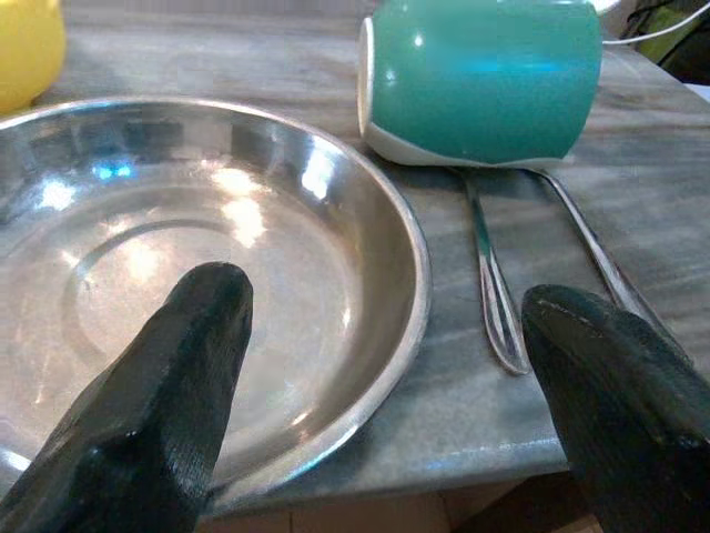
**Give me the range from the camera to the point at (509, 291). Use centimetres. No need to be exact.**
19 centimetres

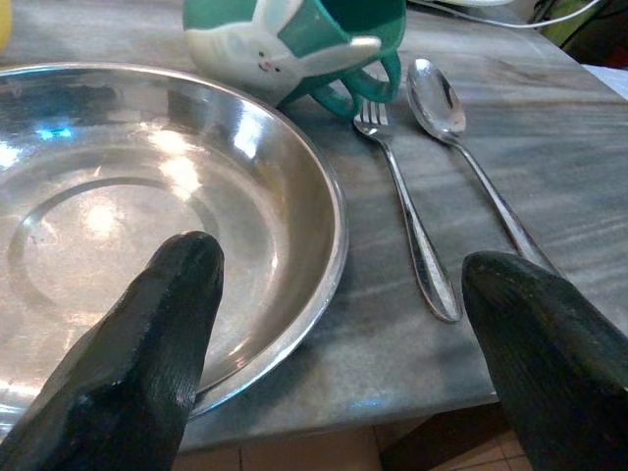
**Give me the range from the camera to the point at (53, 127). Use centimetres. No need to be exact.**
17 centimetres

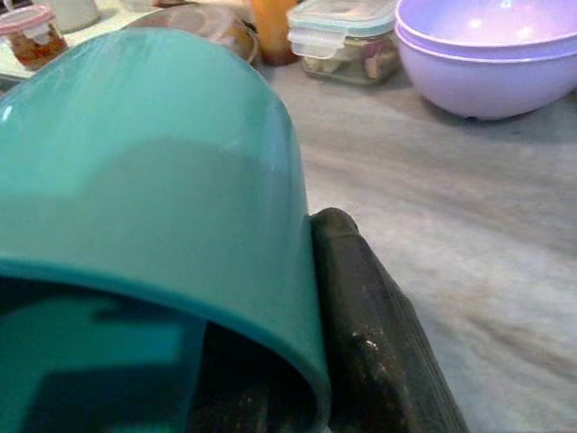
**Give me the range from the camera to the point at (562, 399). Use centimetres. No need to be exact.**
14 centimetres

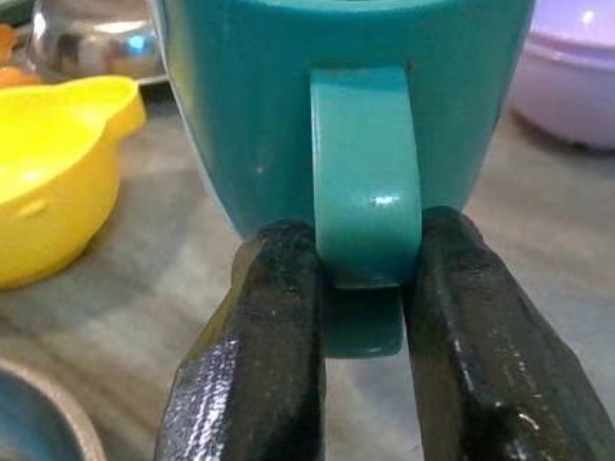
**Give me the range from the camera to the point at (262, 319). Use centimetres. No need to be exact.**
7 centimetres

